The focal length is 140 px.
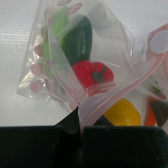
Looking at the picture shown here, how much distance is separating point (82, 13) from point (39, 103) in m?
0.222

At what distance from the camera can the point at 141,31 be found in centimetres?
31.7

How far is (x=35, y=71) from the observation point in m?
0.306

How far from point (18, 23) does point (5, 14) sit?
0.026 metres

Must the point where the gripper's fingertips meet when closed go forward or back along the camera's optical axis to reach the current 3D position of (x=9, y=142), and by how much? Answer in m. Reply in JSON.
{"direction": "back", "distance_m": 0.116}

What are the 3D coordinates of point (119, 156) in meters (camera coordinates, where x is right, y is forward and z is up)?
(0.008, 0.029, -0.016)

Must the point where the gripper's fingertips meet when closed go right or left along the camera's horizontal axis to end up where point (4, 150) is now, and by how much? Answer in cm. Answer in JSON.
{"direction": "left", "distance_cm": 2.3}

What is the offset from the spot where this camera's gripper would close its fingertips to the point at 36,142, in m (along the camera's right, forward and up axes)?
(-0.016, -0.117, 0.005)

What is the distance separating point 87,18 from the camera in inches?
11.50

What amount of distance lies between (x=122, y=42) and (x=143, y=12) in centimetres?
8.1

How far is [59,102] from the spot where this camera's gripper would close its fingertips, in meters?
0.195

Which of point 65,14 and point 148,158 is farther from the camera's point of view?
point 65,14

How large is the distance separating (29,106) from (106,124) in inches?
11.33

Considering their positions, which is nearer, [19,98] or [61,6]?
[61,6]

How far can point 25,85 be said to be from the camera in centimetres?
31.2

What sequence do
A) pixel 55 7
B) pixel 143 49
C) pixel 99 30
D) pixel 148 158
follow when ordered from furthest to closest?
pixel 143 49 → pixel 99 30 → pixel 55 7 → pixel 148 158

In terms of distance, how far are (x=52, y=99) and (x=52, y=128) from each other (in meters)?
0.303

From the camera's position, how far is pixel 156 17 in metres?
0.313

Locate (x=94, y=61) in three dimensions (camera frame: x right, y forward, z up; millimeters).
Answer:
(24, 318, 53)

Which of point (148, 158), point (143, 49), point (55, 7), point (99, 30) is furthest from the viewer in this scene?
point (143, 49)

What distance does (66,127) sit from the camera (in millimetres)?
73

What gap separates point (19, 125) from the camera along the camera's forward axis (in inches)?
13.23

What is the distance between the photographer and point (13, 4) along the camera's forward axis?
270mm

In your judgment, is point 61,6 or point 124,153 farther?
point 61,6

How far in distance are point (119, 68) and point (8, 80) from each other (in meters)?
0.251

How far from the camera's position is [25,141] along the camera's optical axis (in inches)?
1.29

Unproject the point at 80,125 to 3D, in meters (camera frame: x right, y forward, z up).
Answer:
(-0.002, 0.079, -0.024)
